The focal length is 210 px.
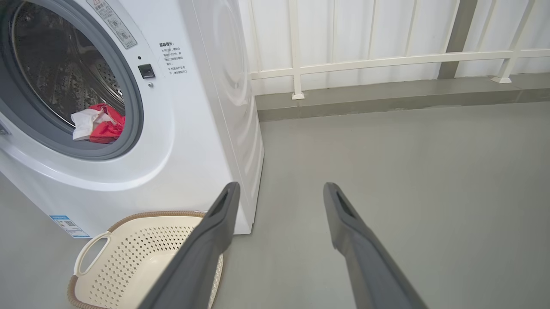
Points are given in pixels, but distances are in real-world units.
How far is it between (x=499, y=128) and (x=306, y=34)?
103.0 cm

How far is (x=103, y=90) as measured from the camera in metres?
0.752

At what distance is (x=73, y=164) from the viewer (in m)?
0.490

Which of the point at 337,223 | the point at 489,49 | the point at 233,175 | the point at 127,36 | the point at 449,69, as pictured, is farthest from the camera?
the point at 449,69

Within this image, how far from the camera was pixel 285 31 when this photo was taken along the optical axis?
112.0 cm

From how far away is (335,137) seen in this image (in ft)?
3.308

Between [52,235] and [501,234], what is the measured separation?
1.416 m

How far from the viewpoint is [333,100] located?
1.197m

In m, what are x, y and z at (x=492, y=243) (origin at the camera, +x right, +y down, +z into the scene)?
(0.563, 0.183, 0.512)

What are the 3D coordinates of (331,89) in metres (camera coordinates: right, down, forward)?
(0.380, -0.540, 1.363)

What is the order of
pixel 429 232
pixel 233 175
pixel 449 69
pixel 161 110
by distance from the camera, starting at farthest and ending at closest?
pixel 449 69, pixel 429 232, pixel 233 175, pixel 161 110

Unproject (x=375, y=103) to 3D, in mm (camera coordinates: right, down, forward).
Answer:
(554, -373, 1136)

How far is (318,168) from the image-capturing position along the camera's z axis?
838 millimetres

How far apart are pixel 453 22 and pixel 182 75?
1.441 m

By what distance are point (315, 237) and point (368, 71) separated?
3.902 feet

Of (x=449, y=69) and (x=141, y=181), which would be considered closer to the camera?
(x=141, y=181)

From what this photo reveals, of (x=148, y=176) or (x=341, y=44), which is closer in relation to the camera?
(x=148, y=176)

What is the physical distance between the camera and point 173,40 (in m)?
0.308

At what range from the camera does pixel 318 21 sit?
1.085 metres

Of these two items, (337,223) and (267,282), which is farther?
(267,282)

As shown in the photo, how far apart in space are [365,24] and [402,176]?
85.1cm

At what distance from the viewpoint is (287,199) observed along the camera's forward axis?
729 millimetres

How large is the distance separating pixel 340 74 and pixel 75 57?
1.291 metres
